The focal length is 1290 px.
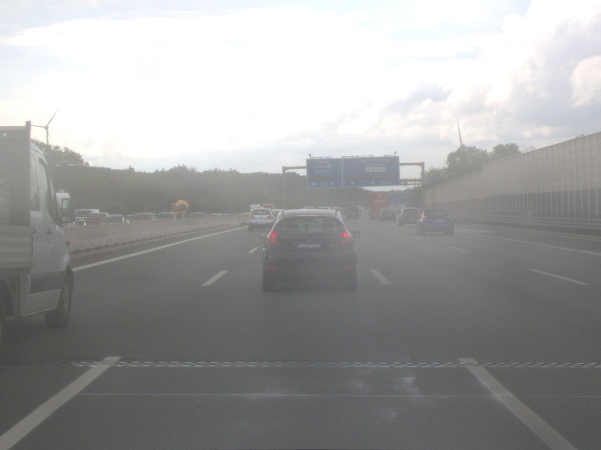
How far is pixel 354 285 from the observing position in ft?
69.3

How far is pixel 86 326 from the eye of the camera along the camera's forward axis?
52.9 ft

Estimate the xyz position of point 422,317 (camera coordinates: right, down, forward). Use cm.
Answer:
(165, 125, 1753)

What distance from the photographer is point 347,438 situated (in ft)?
27.6

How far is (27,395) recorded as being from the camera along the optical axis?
10218 mm

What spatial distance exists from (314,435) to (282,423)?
54 cm

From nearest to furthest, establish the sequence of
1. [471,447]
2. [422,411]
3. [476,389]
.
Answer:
[471,447]
[422,411]
[476,389]

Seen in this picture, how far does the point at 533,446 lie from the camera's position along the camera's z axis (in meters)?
8.20

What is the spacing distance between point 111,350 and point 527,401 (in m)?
4.98

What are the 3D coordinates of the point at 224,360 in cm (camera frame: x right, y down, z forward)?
(-75, 132, 1264)

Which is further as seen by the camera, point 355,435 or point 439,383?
point 439,383

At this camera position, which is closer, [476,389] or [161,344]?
[476,389]

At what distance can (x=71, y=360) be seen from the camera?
42.0 ft

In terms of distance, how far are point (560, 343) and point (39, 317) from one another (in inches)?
224

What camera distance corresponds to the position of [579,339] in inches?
566

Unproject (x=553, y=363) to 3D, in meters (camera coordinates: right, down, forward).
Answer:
(2.44, 1.33, 12.40)

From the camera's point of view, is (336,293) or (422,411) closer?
(422,411)

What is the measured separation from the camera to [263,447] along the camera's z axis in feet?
26.6

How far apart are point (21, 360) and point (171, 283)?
1228cm

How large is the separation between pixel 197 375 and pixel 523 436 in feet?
12.3

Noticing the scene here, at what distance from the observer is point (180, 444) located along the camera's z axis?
8251 mm

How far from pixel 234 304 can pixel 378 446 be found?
11526 millimetres

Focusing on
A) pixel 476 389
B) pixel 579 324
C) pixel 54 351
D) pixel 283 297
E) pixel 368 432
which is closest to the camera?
pixel 368 432
